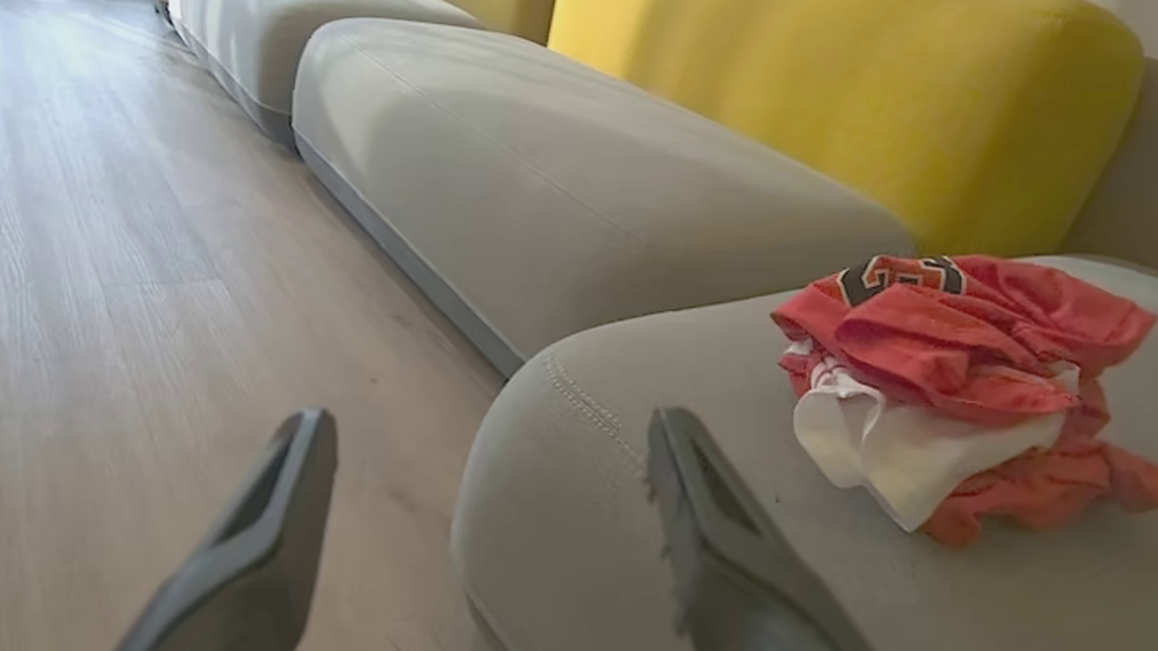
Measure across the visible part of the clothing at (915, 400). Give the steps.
Physical span ≈ 19.0 cm
Edges: (793, 424), (1117, 363)
Span in the image = √((1117 − 793)² + (424 − 363)²) = 330 px
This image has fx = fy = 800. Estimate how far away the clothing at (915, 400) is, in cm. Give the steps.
Distance = focal length × physical span / span in the image = 800 × 19.0 / 330 = 46.1 cm
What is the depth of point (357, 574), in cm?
80.2
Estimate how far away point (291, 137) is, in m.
1.806
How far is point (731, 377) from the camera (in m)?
0.575
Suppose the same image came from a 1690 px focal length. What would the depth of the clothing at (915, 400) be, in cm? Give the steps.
Distance = focal length × physical span / span in the image = 1690 × 19.0 / 330 = 97.3 cm
